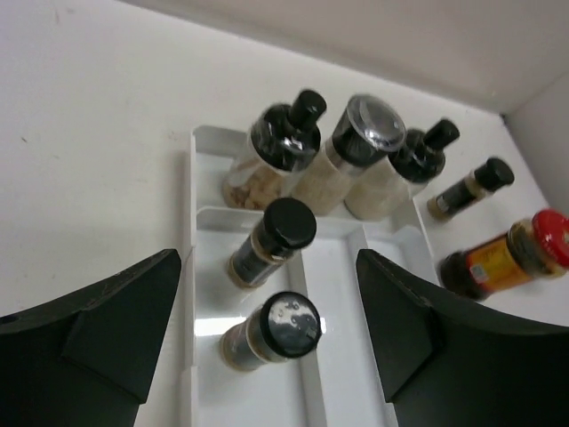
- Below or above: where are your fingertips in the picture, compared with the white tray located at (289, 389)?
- above
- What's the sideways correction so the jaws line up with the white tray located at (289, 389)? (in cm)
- right: 1.5 centimeters
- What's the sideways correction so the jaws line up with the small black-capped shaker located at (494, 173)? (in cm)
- right: 26.1 centimeters
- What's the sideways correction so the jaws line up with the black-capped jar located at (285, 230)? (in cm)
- right: 1.0 centimeters
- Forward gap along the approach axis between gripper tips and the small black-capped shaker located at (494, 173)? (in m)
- 0.216 meters
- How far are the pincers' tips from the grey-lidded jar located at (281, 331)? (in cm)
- 7.6 centimeters
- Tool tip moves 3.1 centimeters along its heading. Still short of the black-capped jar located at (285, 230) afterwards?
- yes
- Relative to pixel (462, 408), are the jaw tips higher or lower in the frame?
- higher
